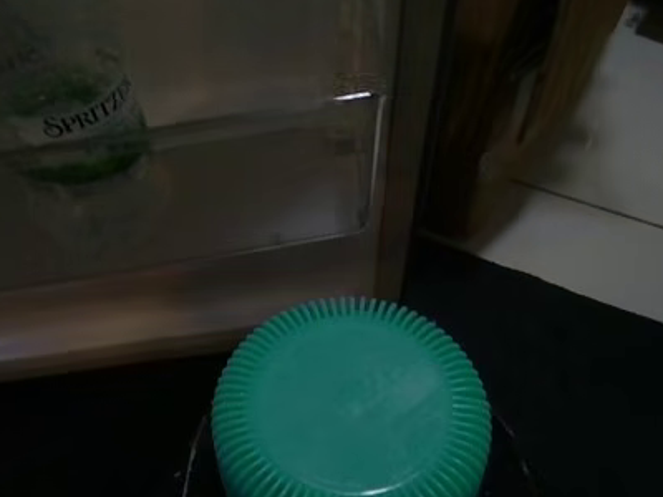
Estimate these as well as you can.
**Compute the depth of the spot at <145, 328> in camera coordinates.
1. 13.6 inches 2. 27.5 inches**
1

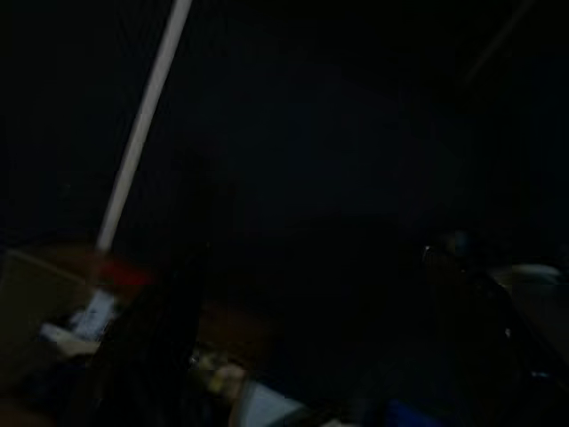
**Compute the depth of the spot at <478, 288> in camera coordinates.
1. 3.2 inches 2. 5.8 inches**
1

